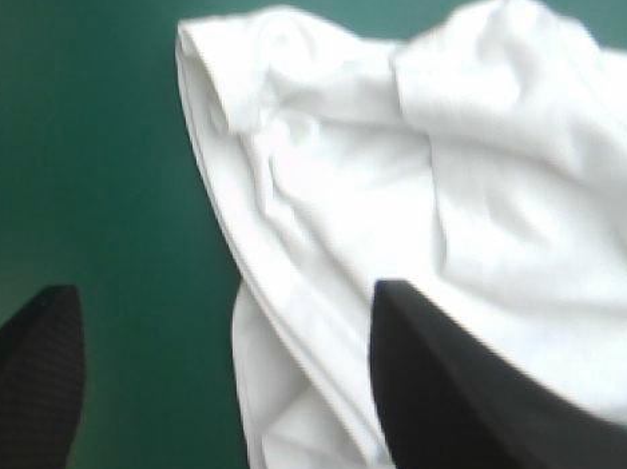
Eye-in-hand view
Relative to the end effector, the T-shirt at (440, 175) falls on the right.
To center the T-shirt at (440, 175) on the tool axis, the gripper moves 10.5 cm right and 4.9 cm down.
